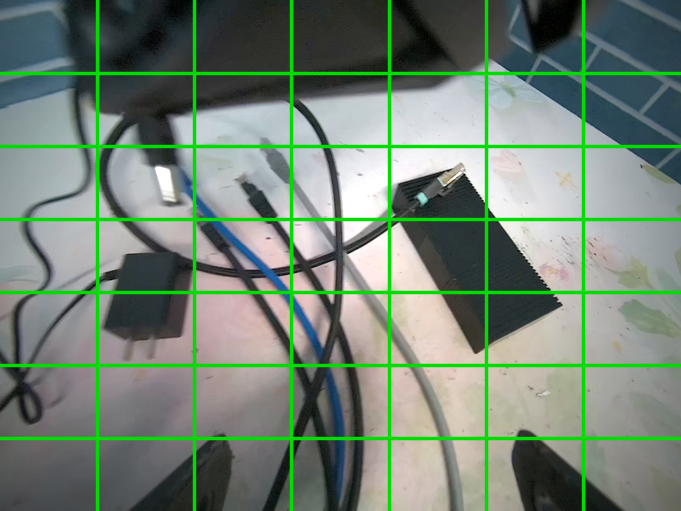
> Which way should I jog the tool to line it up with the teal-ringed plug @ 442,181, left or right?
right
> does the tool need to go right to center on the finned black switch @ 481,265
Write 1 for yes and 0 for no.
1
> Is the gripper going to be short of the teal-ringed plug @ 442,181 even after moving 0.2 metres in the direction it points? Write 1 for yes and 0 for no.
0
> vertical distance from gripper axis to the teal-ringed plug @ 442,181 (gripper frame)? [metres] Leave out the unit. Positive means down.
-0.051
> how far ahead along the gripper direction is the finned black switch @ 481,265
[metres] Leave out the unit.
0.137
